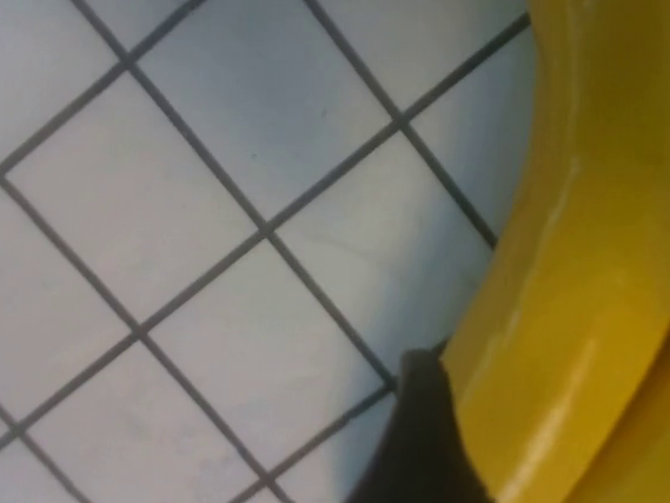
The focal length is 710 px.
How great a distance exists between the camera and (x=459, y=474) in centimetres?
7.7

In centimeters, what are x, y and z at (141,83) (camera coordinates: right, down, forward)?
(-4.9, -4.3, 18.4)

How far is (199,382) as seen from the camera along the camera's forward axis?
7.64 inches

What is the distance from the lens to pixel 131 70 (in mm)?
184

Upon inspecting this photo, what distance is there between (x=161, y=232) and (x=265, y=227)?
27 mm

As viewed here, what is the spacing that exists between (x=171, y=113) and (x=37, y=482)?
0.365 feet

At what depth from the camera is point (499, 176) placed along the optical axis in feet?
0.617

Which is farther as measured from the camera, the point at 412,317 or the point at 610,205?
the point at 412,317

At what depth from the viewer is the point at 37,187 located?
18.9 cm

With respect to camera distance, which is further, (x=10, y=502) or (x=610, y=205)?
(x=10, y=502)

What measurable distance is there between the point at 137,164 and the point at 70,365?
59mm

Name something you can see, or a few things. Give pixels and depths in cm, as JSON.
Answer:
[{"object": "bananas", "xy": [602, 247], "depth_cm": 13.1}]

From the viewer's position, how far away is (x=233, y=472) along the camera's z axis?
0.662 feet

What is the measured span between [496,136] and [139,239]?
0.098 meters

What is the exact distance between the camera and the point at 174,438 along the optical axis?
0.200 m

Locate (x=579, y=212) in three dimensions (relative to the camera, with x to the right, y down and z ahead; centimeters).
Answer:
(4.5, -0.7, 13.2)

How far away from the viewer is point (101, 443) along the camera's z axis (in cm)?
20.2
